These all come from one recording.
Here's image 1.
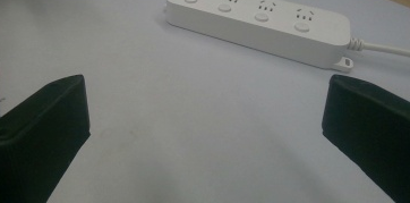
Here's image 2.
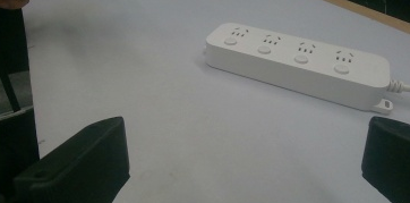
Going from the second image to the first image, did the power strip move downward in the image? no
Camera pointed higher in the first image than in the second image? no
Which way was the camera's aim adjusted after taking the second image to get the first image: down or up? down
